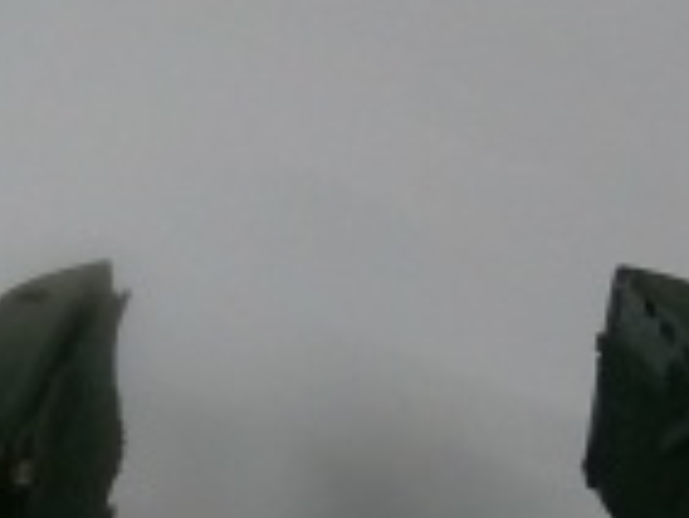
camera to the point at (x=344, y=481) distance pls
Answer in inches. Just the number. 6.1
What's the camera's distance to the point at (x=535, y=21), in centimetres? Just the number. 22.3
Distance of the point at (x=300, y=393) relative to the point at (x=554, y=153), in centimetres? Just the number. 7.1
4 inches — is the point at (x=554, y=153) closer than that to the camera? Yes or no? no
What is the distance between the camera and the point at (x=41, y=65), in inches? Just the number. 7.8
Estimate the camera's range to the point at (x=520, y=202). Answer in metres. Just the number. 0.192
